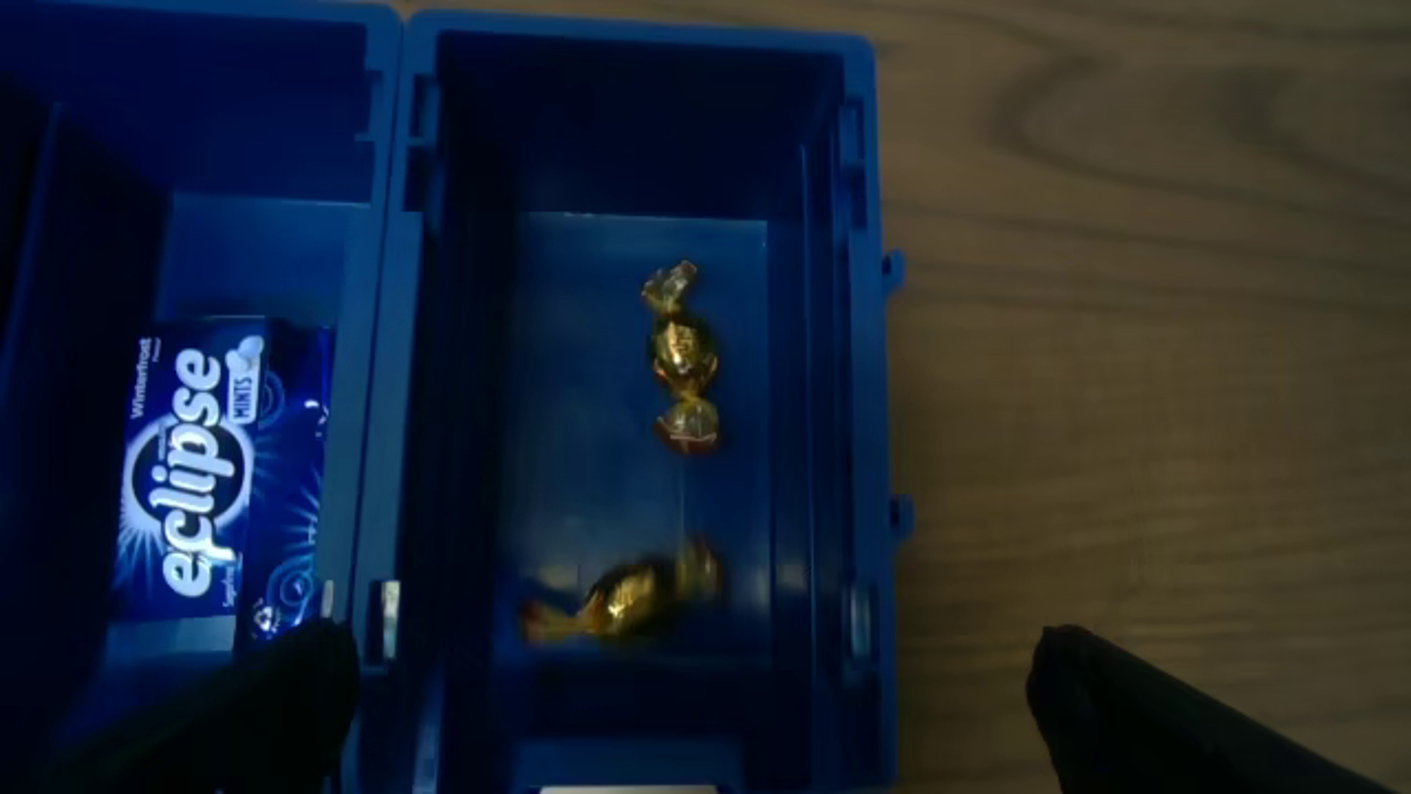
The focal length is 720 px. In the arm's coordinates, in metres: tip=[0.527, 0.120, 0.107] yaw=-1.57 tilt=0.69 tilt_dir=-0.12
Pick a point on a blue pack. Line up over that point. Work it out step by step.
Blue pack: pixel (203, 497)
Going straight down, the gripper lands at: (667, 581)
Offset right in the picture ≈ -0.118 m
Offset up in the picture ≈ 0.019 m
Picture right, in the arm's axes = (cos(yaw), sin(yaw)) = (cos(-1.57), sin(-1.57)) = (0.001, -1.000)
Picture up, in the arm's axes = (-sin(yaw), cos(yaw)) = (1.000, 0.001)
Move = offset right × picture right + offset up × picture up = -0.118 × (0.001, -1.000) + 0.019 × (1.000, 0.001) = (0.019, 0.118) m
Target = tip + move = (0.527, 0.120) + (0.019, 0.118) = (0.546, 0.238) m
Length of the move = √(0.019² + 0.118²) = 0.120 m
Lined up to begin with (within 0.02 m)? 0.120 ≥ 0.02, so no
